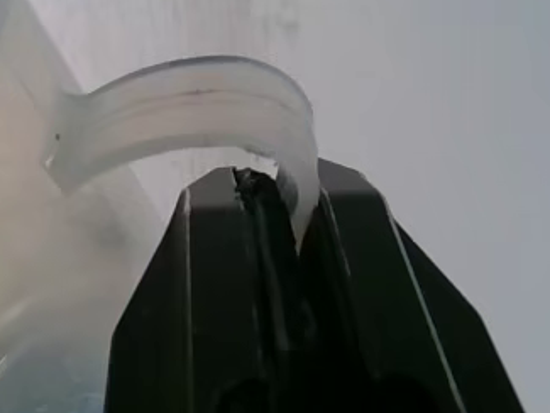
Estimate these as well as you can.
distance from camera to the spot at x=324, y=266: 7 cm
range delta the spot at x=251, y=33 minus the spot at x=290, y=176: 39 cm
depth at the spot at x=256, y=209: 7 cm
